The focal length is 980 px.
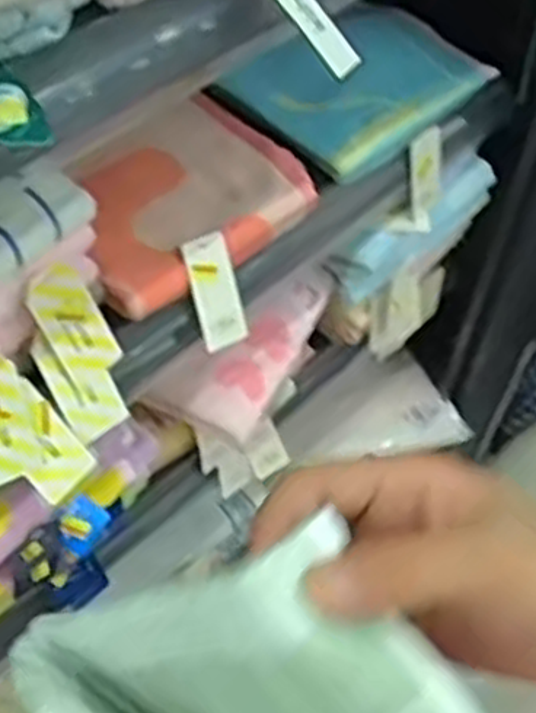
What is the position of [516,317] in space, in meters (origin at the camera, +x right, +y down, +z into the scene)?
(0.302, -0.047, 1.183)

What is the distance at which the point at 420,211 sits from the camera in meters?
0.86

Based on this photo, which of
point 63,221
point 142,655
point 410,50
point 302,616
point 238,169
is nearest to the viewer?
point 302,616

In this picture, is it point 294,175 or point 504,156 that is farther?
point 504,156

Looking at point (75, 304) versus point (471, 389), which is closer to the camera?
point (75, 304)

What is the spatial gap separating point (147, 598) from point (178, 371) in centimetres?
45.7

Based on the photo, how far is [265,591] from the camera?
0.30 meters

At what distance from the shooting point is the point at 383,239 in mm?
861

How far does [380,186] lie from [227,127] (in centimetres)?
13.7

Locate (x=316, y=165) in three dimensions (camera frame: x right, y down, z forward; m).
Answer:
(0.039, -0.153, 0.774)

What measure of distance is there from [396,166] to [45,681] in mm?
551

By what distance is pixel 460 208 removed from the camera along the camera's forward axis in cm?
95.1

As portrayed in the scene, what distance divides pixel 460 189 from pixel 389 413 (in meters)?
0.38

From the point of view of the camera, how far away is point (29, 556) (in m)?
0.70

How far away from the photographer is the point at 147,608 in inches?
13.16

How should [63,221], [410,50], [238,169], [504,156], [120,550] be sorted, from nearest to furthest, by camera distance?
[63,221] < [238,169] < [410,50] < [504,156] < [120,550]

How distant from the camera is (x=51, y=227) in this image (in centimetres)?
59.5

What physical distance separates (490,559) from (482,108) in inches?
25.96

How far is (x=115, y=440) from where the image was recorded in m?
0.74

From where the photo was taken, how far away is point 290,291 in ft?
2.80

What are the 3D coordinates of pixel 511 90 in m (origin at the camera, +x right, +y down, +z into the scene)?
(0.221, -0.240, 0.867)

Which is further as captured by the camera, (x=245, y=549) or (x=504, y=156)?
(x=504, y=156)

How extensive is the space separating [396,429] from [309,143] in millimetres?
541
